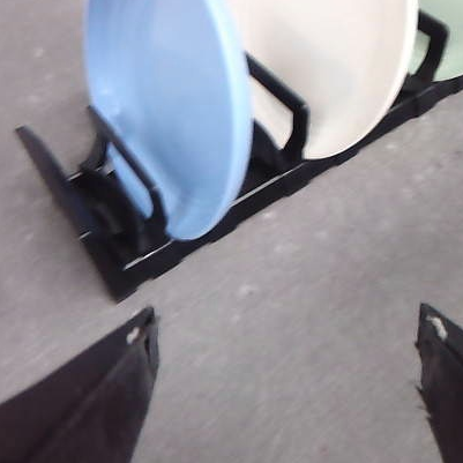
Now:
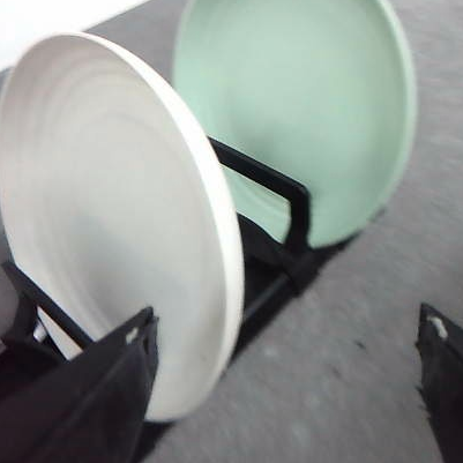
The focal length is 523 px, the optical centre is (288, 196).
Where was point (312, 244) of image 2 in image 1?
[438, 76]
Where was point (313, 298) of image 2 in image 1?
[426, 119]
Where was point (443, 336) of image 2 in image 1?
on the gripper
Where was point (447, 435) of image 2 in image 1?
on the gripper
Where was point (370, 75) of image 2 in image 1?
out of view
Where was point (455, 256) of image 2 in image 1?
out of view
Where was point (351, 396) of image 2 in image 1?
[447, 179]
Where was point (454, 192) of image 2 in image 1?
out of view
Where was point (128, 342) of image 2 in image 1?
on the gripper
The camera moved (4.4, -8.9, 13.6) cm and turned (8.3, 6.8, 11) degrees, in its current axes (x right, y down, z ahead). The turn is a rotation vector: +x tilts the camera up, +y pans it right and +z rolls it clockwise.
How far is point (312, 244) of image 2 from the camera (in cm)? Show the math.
Same point in image 1: (438, 76)
Lens distortion: small
With the camera's turn undone = (438, 76) rotated by (-8.3, -6.8, -11) degrees = (353, 136)
Parallax in y = 136 − 244 = -108 px
Pixels from centre = 136 − 196 = -60 px
Depth = (focal length × move down − pixels from centre × move ahead) / parallax = (523 × (-8.9) − (-60) × 13.6) / (-108) = (-4654.7 − (-816)) / (-108) = -3838.7 / (-108) = 35.5 cm
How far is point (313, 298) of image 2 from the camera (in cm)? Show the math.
Same point in image 1: (426, 119)
Lens distortion: small
With the camera's turn undone = (426, 119) rotated by (-8.3, -6.8, -11) degrees = (351, 178)
Parallax in y = 178 − 298 = -120 px
Pixels from centre = 178 − 196 = -18 px
Depth = (focal length × move down − pixels from centre × move ahead) / parallax = (523 × (-8.9) − (-18) × 13.6) / (-120) = (-4654.7 − (-244.8)) / (-120) = -4409.9 / (-120) = 36.7 cm
